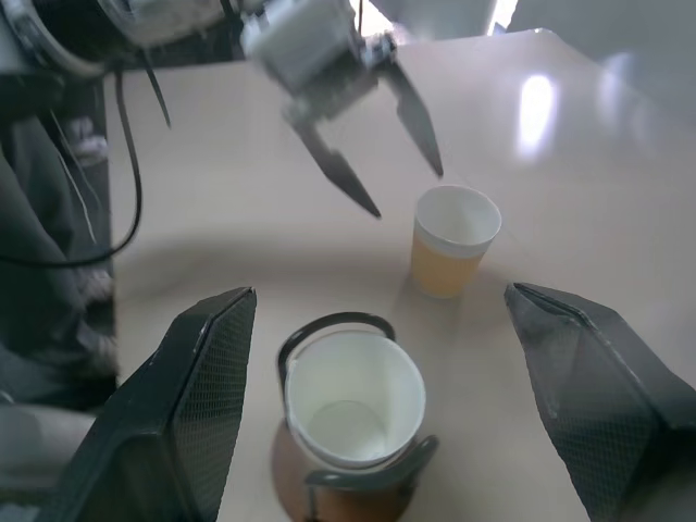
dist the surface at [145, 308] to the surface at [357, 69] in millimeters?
275mm.

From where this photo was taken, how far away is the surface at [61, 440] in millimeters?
438mm.

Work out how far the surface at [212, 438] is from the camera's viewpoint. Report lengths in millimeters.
71mm.

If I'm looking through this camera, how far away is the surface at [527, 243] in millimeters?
454mm.

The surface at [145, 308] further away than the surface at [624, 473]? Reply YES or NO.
YES.

